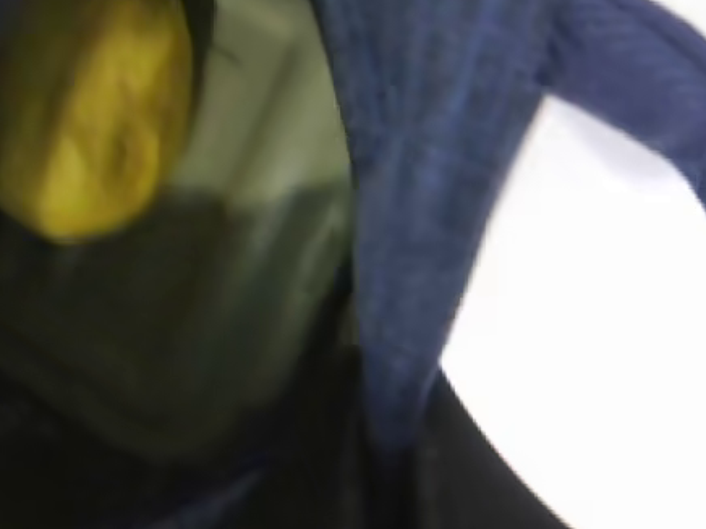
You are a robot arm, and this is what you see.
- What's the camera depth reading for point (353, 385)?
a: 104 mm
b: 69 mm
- a: 104 mm
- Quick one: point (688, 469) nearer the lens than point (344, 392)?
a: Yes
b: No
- b: No
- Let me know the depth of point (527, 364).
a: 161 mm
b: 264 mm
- b: 264 mm
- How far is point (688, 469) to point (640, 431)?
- 20 mm
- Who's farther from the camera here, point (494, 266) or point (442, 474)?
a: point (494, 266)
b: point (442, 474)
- a: point (494, 266)
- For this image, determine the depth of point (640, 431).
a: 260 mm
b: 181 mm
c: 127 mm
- a: 260 mm
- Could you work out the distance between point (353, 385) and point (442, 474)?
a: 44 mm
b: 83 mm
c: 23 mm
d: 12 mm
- c: 23 mm
